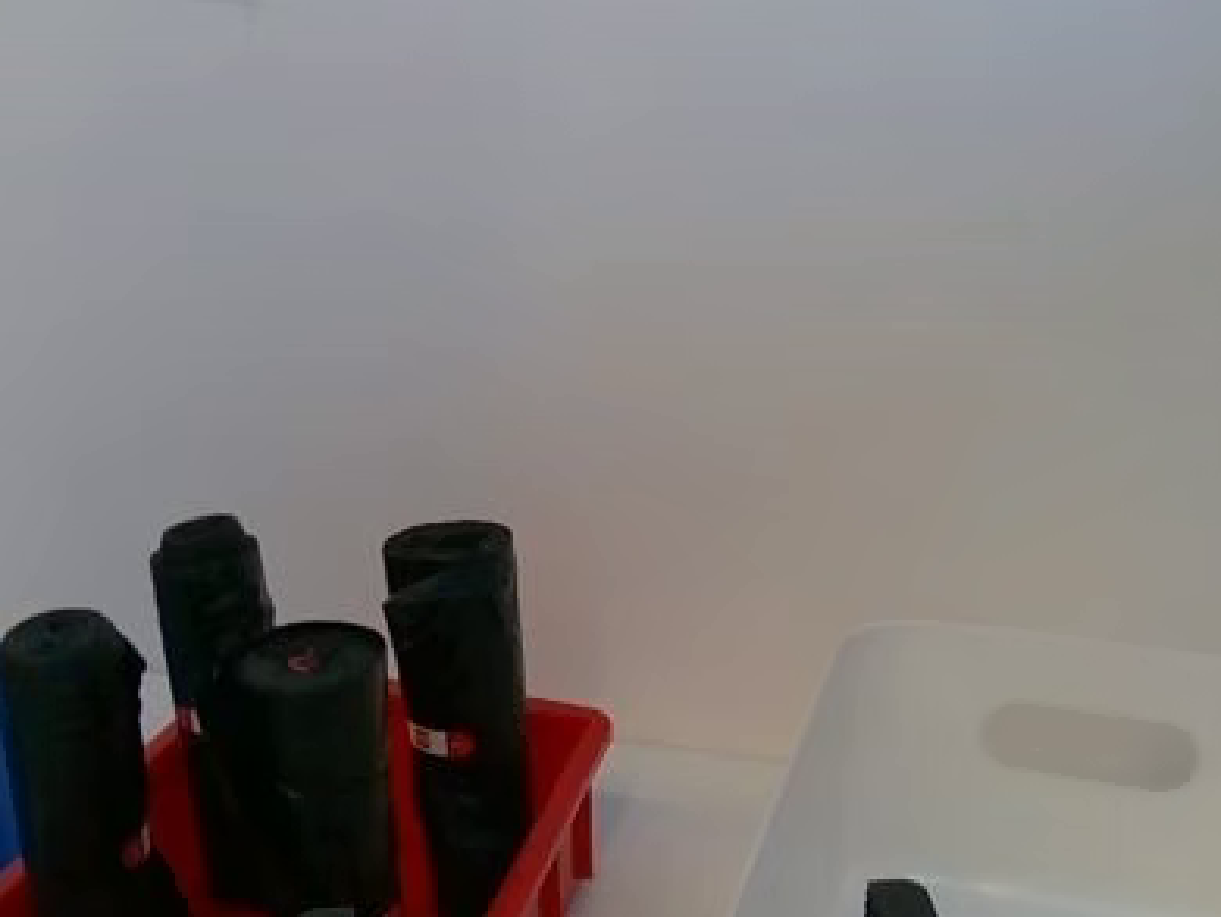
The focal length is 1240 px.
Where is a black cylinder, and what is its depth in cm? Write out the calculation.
Position in the image: (452, 577)
Edges: (411, 728), (523, 720)
Size in pixels = sqrt((523 - 411)^2 + (728 - 720)^2) = 112 px
Actual size: about 4.2 cm
Depth = focal length * actual size / size in pixels = 1240 * 4.2 / 112 = 46.5 cm
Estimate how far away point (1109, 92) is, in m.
0.467
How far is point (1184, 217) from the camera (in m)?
0.475
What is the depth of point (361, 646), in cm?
36.7
